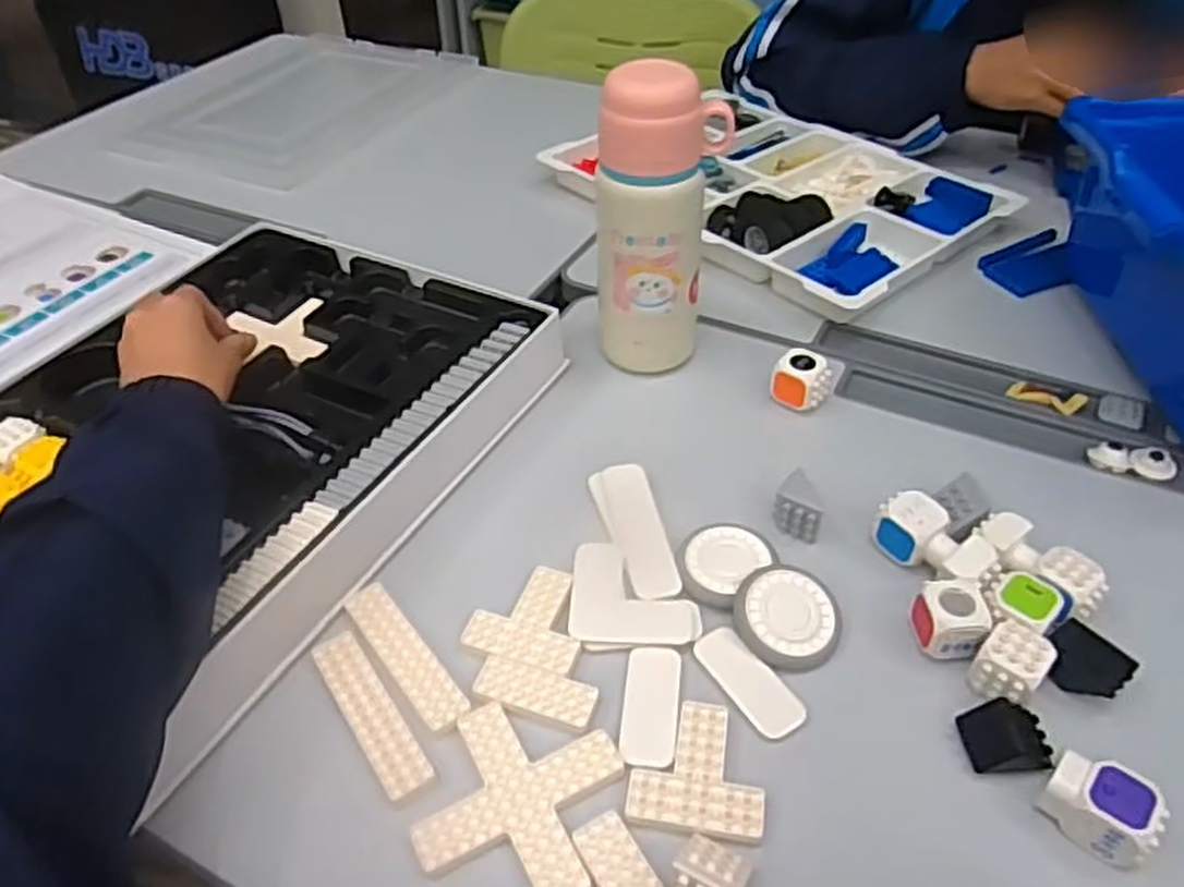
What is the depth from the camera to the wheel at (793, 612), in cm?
47.9
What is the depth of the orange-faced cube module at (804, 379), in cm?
61.6
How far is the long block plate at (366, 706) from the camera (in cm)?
45.0
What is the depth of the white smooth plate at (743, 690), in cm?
46.2
